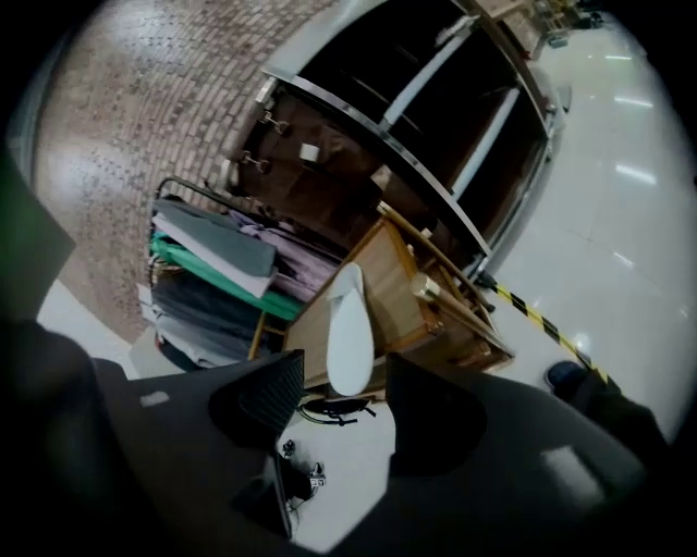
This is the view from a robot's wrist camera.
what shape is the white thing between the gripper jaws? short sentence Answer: It's long and flat with rounded ends, like a shoe sole.
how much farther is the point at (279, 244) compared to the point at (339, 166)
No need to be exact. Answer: About 0.21 m.
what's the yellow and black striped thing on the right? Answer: A strip of hazard tape
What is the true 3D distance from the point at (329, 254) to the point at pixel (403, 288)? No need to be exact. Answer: About 0.42 m.
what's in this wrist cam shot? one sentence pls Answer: A fisheye view of a two-jaw gripper by a white slipper, with wooden furniture, a pile of fabrics, a dark shelf unit, a brick-patterned surface and a shiny pale floor around it.
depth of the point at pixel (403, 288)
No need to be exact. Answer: About 0.26 m.
